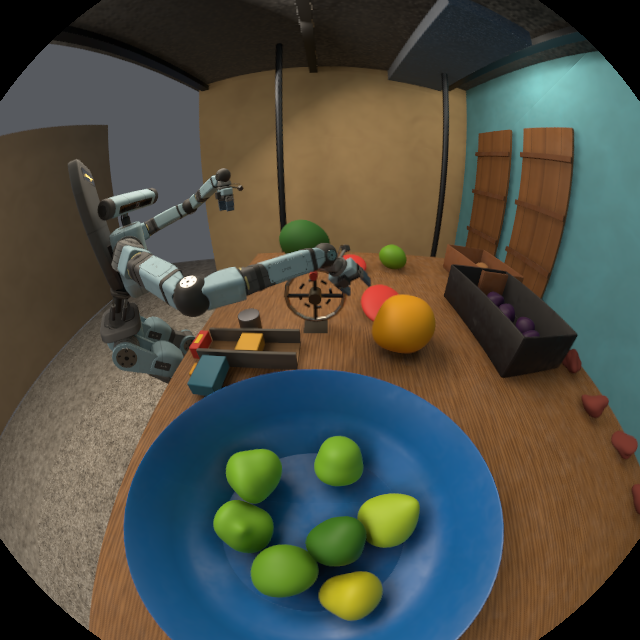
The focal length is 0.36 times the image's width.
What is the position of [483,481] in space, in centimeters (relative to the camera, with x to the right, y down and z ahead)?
(29.0, 28.7, 27.1)

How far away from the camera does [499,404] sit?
570mm

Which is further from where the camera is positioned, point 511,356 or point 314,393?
point 511,356

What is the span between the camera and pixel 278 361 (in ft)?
2.38

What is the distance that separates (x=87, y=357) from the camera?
1.78 meters

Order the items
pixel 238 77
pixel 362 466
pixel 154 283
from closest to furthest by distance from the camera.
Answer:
pixel 362 466, pixel 154 283, pixel 238 77

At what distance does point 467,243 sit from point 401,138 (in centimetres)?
155.3

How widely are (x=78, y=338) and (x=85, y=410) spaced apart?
168.1 centimetres

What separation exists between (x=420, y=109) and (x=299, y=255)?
3020 mm

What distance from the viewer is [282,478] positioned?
1.457ft

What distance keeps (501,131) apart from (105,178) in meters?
5.64

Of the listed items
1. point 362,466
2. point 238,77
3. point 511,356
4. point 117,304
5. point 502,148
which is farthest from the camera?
point 238,77

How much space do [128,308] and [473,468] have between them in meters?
1.44

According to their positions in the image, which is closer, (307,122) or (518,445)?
(518,445)

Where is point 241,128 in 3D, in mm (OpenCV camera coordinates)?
(-971, -2368, 2088)

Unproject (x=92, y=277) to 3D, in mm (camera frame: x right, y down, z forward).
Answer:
(-3702, -692, 2465)

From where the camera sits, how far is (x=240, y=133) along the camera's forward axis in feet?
6.98

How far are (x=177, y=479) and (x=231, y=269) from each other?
50.5 cm

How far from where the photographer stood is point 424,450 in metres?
0.41

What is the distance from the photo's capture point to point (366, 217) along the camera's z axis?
2761 millimetres

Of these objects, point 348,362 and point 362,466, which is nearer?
point 362,466

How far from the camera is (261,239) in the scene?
296.2 centimetres

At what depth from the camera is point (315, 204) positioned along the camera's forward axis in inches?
105.88
